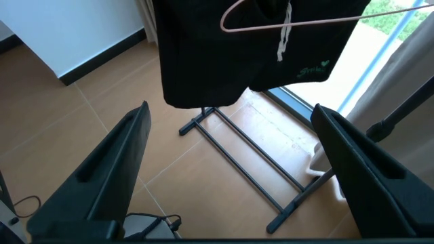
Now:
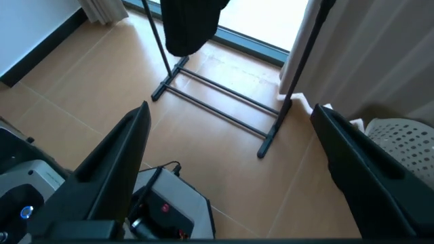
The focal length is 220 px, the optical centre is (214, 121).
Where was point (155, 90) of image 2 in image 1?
[184, 125]
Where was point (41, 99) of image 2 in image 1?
[85, 104]
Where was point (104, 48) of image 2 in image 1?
[153, 69]
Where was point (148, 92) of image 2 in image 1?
[177, 126]
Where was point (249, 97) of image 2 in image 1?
[274, 161]
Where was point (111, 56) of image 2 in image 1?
[156, 79]
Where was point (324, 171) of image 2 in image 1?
out of view
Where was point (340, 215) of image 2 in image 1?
out of view
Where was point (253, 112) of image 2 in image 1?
[276, 179]
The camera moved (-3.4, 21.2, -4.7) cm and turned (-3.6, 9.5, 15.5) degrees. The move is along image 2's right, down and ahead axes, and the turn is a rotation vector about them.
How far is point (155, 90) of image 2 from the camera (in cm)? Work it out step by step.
Same point in image 1: (184, 125)
Lens distortion: small
With the camera's turn undone = (184, 125) rotated by (3.6, -9.5, -15.5) degrees = (146, 124)
Parallax in y = 124 - 90 = 34 px
Pixels from centre = 124 - 121 = 3 px
Depth = (focal length × move down - pixels from centre × move ahead) / parallax = (220 × 21.2 - 3 × (-4.7)) / 34 = (4664 - (-14.1)) / 34 = 4678.1 / 34 = 137.6 cm
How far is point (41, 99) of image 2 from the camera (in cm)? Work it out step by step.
Same point in image 1: (85, 104)
Lens distortion: small
With the camera's turn undone = (85, 104) rotated by (3.6, -9.5, -15.5) degrees = (28, 132)
Parallax in y = 132 - 99 = 33 px
Pixels from centre = 132 - 121 = 11 px
Depth = (focal length × move down - pixels from centre × move ahead) / parallax = (220 × 21.2 - 11 × (-4.7)) / 33 = (4664 - (-51.7)) / 33 = 4715.7 / 33 = 142.9 cm
